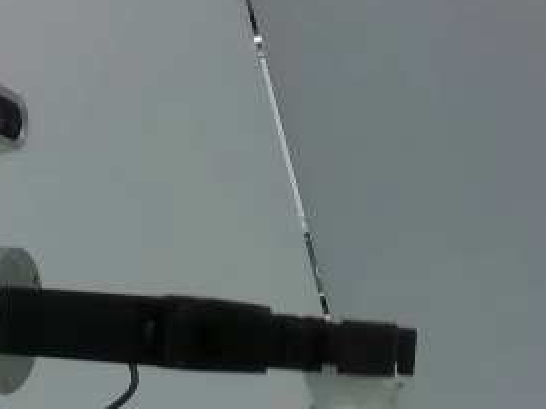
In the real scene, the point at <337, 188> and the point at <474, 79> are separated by 7.0 inches, point to point.
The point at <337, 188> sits 36.6 inches from the camera.
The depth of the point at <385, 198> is 34.7 inches.
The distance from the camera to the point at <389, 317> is 35.7 inches.
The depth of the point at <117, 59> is 36.4 inches.
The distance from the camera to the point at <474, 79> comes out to 30.8 inches.
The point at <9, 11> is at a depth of 35.2 inches.
